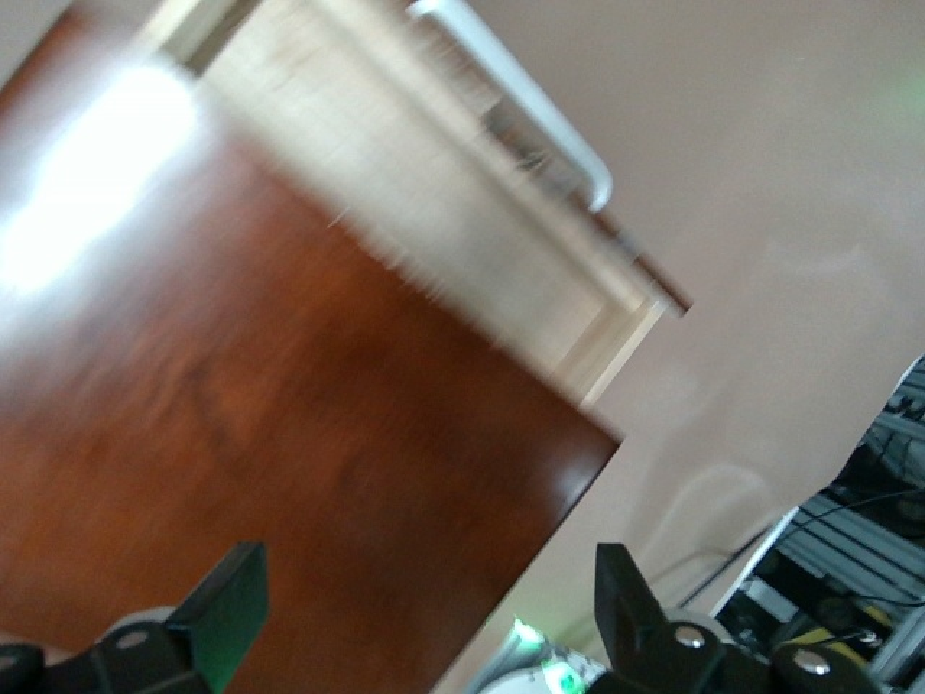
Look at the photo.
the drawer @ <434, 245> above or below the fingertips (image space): Above.
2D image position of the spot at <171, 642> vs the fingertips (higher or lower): Lower.
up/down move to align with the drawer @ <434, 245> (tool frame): Up: 12 centimetres.
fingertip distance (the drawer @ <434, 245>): 26 centimetres.
